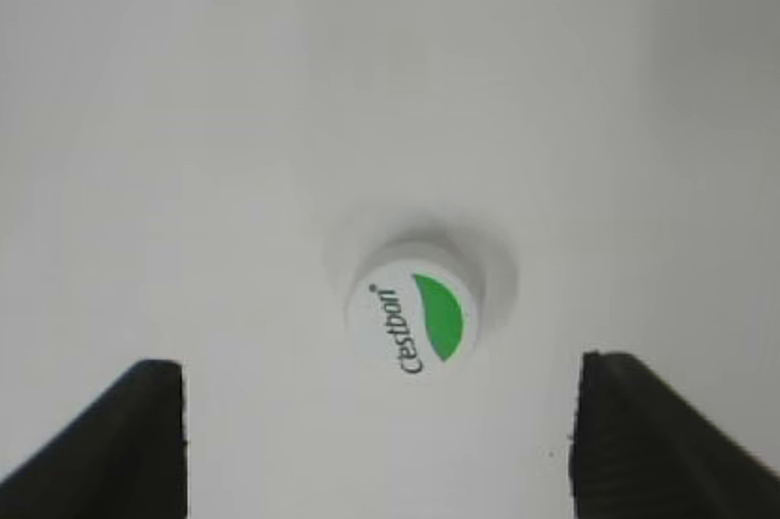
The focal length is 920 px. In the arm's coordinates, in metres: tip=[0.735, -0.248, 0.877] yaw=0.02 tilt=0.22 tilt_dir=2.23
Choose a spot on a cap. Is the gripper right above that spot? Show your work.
Cap: at (413, 315)
Spot straight below the gripper: (425, 254)
Error right in the picture ≈ -0.002 m
Error up in the picture ≈ -0.013 m
Picture right, in the arm's axes = (cos(yaw), sin(yaw)) = (cos(0.02), sin(0.02)) = (1.000, 0.020)
Picture up, in the arm's axes = (-sin(yaw), cos(yaw)) = (-0.020, 1.000)
Move = error right × picture right + error up × picture up = -0.002 × (1.000, 0.020) + (-0.013) × (-0.020, 1.000) = (-0.002, -0.013) m
New position = tip + move = (0.735, -0.248) + (-0.002, -0.013) = (0.733, -0.261) m
Distance to move = √((-0.002)² + (-0.013)²) = 0.013 m
Lined up (within 0.02 m)? 0.013 < 0.02, so yes
